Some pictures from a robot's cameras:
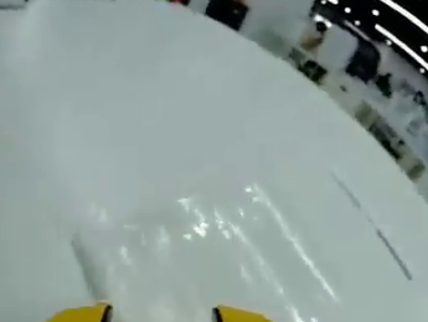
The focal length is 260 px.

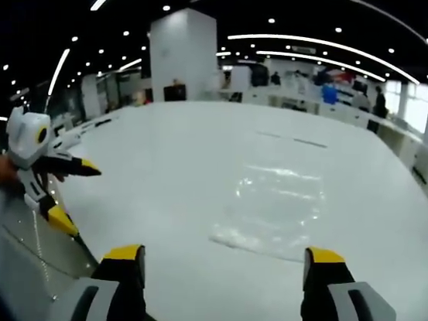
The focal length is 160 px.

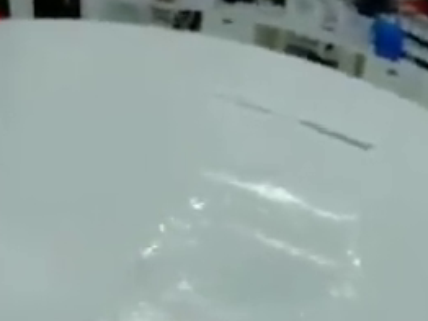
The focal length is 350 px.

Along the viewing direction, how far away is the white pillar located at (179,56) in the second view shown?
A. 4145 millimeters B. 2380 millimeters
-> B.
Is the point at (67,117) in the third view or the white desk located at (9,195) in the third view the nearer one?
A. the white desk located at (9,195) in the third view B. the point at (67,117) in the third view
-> A.
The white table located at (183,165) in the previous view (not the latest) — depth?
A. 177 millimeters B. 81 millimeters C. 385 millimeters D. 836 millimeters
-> C.
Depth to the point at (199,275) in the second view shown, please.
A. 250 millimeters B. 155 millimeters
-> B.
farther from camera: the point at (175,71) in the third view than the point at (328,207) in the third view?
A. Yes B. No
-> A.
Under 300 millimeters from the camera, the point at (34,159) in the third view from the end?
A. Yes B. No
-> A.
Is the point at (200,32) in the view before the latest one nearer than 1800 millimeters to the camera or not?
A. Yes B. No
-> B.
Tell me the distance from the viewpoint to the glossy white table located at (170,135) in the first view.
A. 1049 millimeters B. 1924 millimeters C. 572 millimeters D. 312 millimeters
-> D.
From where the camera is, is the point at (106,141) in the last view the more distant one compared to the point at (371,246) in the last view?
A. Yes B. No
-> A.
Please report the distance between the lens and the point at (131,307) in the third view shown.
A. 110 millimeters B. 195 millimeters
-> B.
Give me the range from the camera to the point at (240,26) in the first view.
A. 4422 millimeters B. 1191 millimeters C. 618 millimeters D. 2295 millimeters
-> D.
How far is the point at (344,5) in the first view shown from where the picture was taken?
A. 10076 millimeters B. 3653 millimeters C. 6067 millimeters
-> B.
